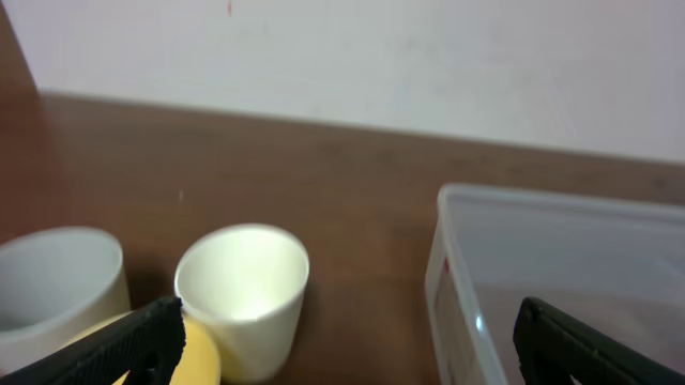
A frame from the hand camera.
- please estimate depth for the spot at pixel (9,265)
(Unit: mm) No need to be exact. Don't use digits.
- Two hundred three millimetres.
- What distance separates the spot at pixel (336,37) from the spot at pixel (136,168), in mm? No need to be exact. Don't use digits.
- Three hundred thirty-two millimetres.
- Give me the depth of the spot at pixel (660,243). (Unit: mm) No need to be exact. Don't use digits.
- Two hundred ninety millimetres.
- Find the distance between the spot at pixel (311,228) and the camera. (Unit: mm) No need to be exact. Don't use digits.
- Three hundred sixty-nine millimetres.
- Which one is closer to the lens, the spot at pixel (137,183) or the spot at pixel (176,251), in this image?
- The spot at pixel (176,251).
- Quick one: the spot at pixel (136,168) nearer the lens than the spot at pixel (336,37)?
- Yep.
